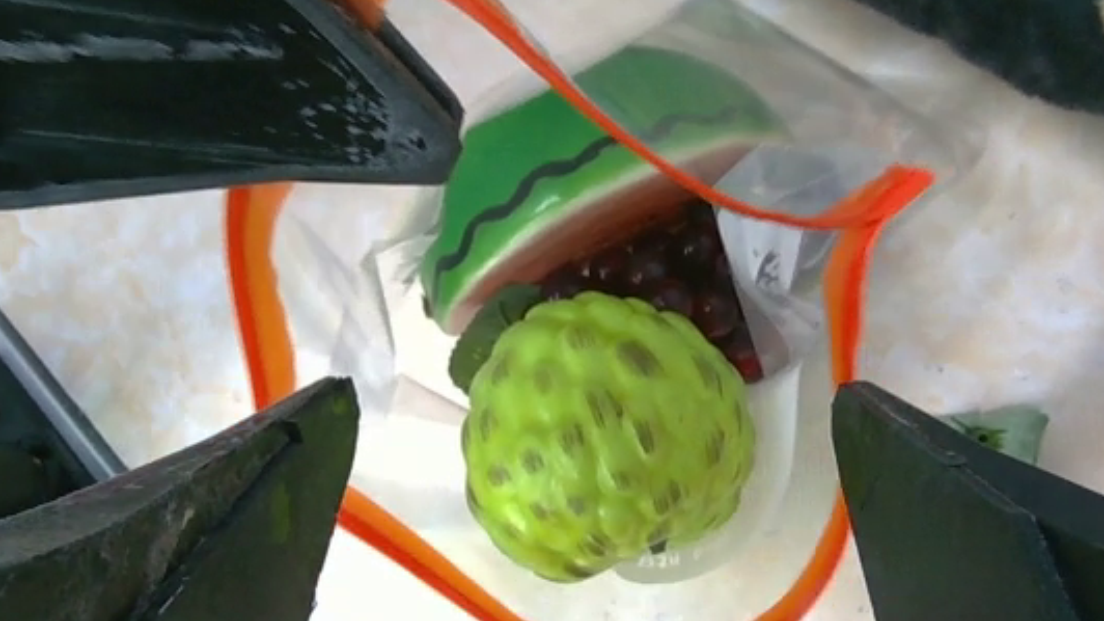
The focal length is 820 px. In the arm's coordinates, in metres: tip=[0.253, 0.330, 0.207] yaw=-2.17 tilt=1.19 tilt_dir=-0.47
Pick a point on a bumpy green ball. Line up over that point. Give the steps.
Bumpy green ball: at (609, 426)
Spot straight below the gripper: (655, 427)
Offset right in the picture ~ -0.011 m
Offset up in the picture ~ 0.000 m
Picture right, in the arm's axes = (cos(yaw), sin(yaw)) = (cos(-2.17), sin(-2.17)) = (-0.564, -0.826)
Picture up, in the arm's axes = (-sin(yaw), cos(yaw)) = (0.826, -0.564)
Move = offset right * picture right + offset up * picture up = -0.011 * (-0.564, -0.826) + 0.000 * (0.826, -0.564) = (0.006, 0.009) m
Target = tip + move = (0.253, 0.330) + (0.006, 0.009) = (0.259, 0.339) m
Length of the move = sqrt(0.006**2 + 0.009**2) = 0.011 m
Lined up already (within 0.02 m)? 0.011 < 0.02, so yes
